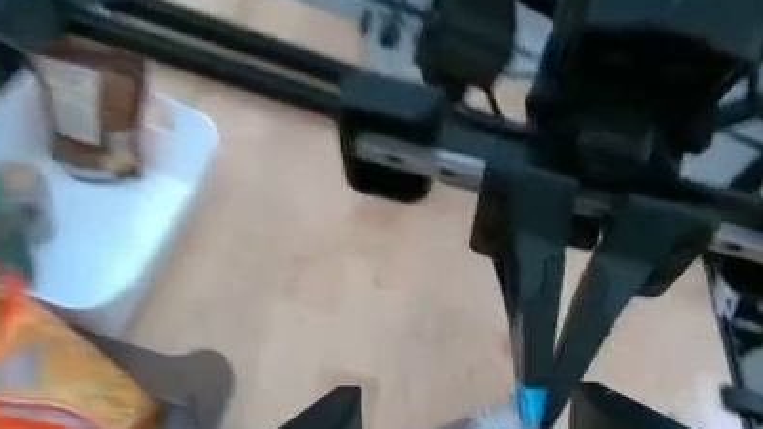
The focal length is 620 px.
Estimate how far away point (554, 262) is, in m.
0.19
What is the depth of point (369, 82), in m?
0.20
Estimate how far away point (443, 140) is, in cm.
21.9
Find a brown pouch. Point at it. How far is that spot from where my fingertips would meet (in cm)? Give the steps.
Where the fingertips would meet: at (463, 404), depth ≈ 11.0 cm
Brown pouch: at (92, 73), depth ≈ 42.6 cm
Forward = object depth - fingertip depth = 42.6 - 11.0 = 31.6 cm
Right of the fingertips ≈ -22.8 cm
Down from the fingertips ≈ -17.4 cm
Total distance = √(forward² + right² + down²) = √(31.6² + (-22.8)² + (-17.4)²) = 42.7 cm
